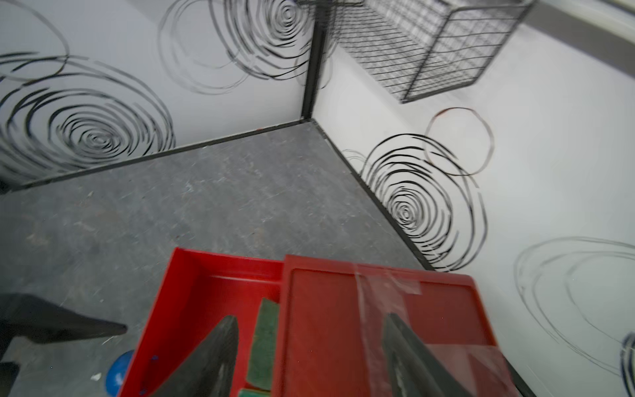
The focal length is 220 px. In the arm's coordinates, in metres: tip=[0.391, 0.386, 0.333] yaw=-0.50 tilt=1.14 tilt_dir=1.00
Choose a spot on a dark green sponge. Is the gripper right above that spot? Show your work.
Dark green sponge: pixel (267, 340)
Going straight down, the gripper lands at: (290, 351)
Error right in the picture ≈ -0.018 m
Error up in the picture ≈ 0.013 m
Picture right, in the arm's axes = (cos(yaw), sin(yaw)) = (cos(-0.50), sin(-0.50)) = (0.878, -0.479)
Picture up, in the arm's axes = (-sin(yaw), cos(yaw)) = (0.479, 0.878)
Move = error right × picture right + error up × picture up = -0.018 × (0.878, -0.479) + 0.013 × (0.479, 0.878) = (-0.010, 0.020) m
Target = tip + move = (0.391, 0.386) + (-0.010, 0.020) = (0.381, 0.406) m
Length of the move = √((-0.010)² + 0.020²) = 0.022 m
Lined up (within 0.02 m)? 0.022 ≥ 0.02, so no
